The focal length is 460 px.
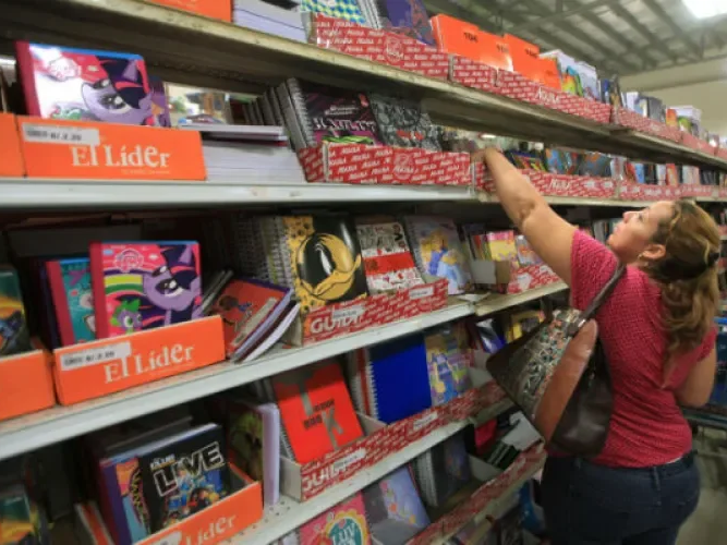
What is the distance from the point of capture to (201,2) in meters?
1.04

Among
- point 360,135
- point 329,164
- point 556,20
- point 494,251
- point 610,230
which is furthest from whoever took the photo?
point 556,20

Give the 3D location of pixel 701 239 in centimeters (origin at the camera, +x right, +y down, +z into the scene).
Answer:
(97, -10, 127)

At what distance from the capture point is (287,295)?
1.23 meters

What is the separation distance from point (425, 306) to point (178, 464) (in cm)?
87

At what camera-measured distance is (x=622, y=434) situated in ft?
4.66

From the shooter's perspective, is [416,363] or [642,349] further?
[416,363]

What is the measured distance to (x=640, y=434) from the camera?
1409 millimetres

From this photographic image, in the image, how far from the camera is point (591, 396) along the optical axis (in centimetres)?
141

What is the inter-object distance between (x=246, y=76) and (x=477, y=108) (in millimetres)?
1155

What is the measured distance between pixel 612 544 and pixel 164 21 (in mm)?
1943

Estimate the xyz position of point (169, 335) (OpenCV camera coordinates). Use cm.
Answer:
(-43, 14, 104)

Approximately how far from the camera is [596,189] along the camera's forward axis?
2.33 m

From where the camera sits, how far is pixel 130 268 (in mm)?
1037

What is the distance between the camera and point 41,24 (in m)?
1.11

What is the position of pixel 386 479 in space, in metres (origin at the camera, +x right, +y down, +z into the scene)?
(0.09, 0.77, 1.70)

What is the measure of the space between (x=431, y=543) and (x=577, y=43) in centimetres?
1047

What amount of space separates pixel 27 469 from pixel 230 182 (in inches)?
33.1

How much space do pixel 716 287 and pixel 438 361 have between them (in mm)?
991

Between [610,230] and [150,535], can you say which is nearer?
[150,535]

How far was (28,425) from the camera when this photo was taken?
0.86m

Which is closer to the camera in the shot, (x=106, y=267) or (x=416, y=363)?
(x=106, y=267)

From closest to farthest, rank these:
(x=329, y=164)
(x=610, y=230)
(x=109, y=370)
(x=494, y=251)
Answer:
(x=109, y=370) → (x=329, y=164) → (x=494, y=251) → (x=610, y=230)
